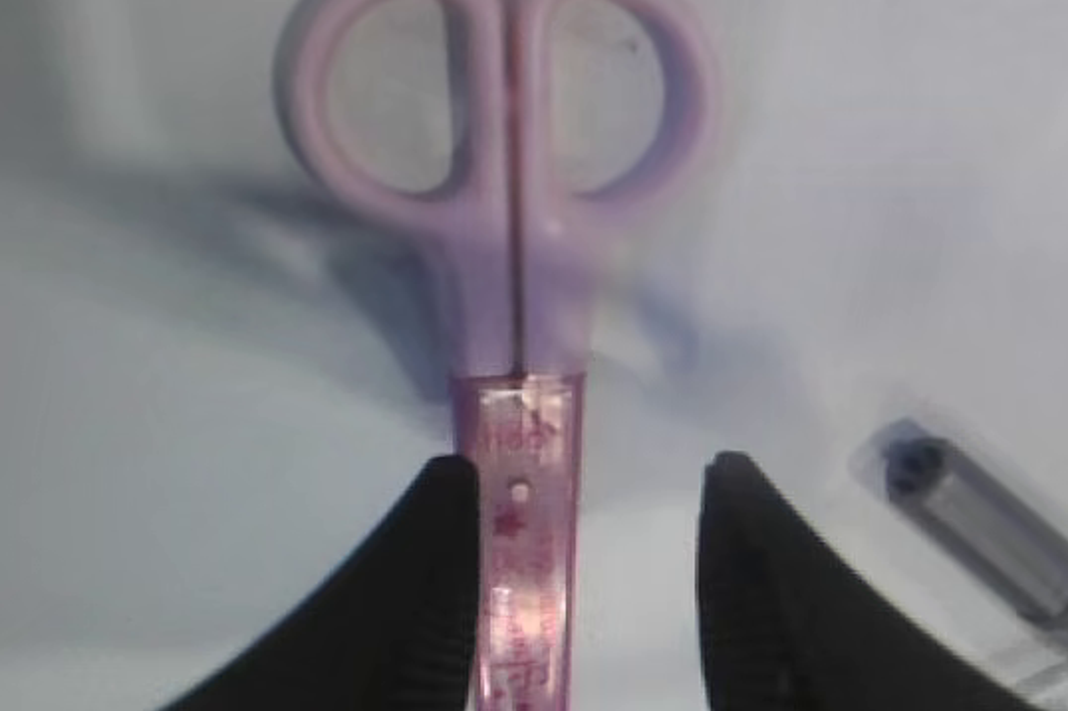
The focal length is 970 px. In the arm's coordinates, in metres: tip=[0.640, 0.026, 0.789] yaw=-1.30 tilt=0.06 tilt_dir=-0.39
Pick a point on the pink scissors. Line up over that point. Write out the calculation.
Pink scissors: at (513, 318)
Going straight down, the gripper lands at: (586, 451)
Gap right in the image ≈ -0.010 m
Gap up in the image ≈ 0.019 m
Image right, in the arm's axes = (cos(yaw), sin(yaw)) = (cos(-1.30), sin(-1.30)) = (0.267, -0.964)
Image up, in the arm's axes = (-sin(yaw), cos(yaw)) = (0.964, 0.267)
Move = gap right × image right + gap up × image up = -0.010 × (0.267, -0.964) + 0.019 × (0.964, 0.267) = (0.016, 0.015) m
New position = tip + move = (0.640, 0.026) + (0.016, 0.015) = (0.656, 0.041) m
Distance to move = √(0.016² + 0.015²) = 0.022 m
Lined up before moving (within 0.02 m)? 0.022 ≥ 0.02, so no
